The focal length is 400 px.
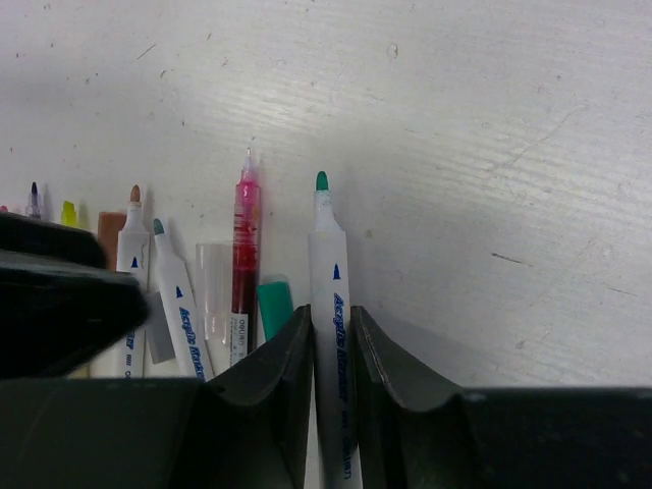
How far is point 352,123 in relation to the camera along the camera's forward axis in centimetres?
14.8

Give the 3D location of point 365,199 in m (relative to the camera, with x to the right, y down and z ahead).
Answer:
(0.011, -0.019, 0.149)

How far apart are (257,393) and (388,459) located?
0.085 feet

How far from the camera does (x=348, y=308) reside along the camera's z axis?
5.18 inches

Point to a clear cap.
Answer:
(215, 286)

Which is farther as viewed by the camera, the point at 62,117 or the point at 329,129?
the point at 62,117

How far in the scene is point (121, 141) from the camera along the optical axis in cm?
18.2

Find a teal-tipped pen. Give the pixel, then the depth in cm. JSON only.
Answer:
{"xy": [175, 295], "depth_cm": 17.3}

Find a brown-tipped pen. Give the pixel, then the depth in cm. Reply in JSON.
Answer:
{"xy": [133, 246], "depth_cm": 17.6}

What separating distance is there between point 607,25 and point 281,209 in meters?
0.123

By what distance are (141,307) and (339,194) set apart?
83 millimetres

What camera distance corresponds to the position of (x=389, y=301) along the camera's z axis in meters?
0.148

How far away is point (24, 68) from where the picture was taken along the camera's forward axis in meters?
0.199

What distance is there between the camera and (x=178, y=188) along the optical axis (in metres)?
0.174

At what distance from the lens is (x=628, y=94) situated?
12.1 centimetres

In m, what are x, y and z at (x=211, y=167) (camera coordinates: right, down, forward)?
(-0.052, -0.035, 0.168)

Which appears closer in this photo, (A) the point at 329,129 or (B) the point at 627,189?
(B) the point at 627,189

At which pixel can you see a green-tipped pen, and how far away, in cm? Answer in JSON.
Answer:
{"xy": [328, 234], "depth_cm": 12.9}

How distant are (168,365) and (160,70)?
5.14 inches

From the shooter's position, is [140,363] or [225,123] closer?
[225,123]

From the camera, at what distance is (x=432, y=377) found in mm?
82
